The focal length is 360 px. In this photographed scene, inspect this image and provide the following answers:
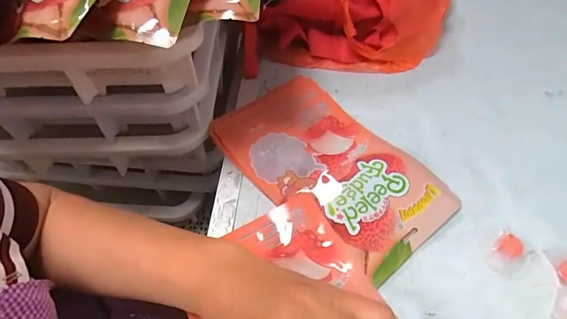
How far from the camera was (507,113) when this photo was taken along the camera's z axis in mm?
496

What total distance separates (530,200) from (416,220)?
0.487 ft

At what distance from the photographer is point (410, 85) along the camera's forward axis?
19.98 inches

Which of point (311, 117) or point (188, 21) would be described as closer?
point (188, 21)

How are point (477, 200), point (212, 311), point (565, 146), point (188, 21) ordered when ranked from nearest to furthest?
point (212, 311), point (188, 21), point (477, 200), point (565, 146)

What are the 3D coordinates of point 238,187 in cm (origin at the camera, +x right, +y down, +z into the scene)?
(-5.0, 3.2, 40.6)

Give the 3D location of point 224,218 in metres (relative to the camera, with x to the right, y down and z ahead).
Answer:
(-0.062, 0.062, 0.379)

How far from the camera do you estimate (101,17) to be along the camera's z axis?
0.956 feet

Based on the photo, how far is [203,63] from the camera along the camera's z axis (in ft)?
1.459

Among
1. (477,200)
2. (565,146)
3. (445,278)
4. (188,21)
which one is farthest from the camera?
(565,146)

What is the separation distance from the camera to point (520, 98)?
20.09 inches

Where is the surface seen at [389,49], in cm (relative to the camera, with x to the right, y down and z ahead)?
(15.1, -15.6, 51.6)

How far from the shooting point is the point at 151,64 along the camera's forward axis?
308mm

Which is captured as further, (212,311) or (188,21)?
(188,21)

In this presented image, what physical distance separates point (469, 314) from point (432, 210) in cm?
10.2

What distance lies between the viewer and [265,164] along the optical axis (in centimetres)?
41.6

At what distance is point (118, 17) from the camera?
0.282 m

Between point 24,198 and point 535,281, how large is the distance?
0.461 meters

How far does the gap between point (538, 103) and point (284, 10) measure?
0.378 m

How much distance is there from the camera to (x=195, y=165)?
48.1 cm

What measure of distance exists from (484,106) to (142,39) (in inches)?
17.53

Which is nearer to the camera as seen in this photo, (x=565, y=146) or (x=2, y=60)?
(x=2, y=60)

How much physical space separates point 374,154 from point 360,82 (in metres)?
0.136
